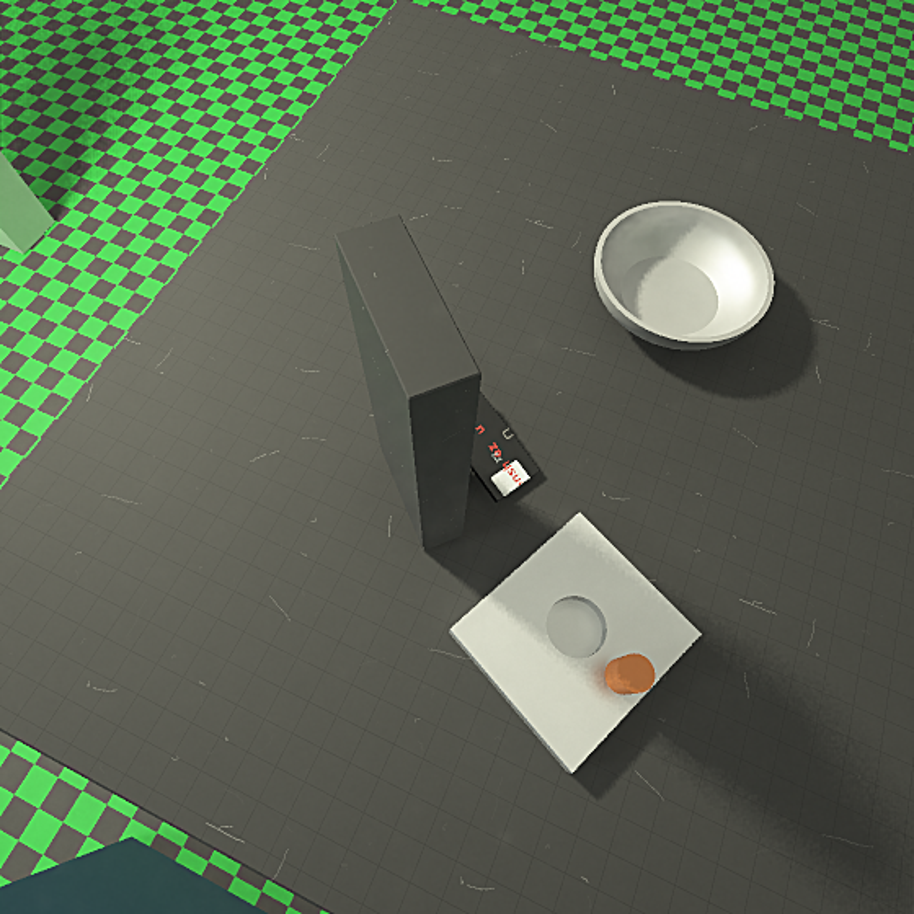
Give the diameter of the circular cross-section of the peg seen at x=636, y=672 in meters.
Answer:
0.023
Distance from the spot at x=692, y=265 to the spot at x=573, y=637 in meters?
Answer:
0.362
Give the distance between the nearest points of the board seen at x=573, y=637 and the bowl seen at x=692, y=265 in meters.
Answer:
0.160
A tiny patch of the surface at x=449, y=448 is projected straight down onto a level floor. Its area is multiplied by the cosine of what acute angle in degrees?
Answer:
90
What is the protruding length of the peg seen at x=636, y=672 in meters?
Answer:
0.032
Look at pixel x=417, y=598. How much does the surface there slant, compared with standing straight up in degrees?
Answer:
90
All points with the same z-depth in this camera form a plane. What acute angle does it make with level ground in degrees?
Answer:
24
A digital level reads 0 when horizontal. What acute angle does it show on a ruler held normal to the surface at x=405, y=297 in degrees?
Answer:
90
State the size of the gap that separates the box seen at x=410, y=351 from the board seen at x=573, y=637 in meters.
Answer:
0.047
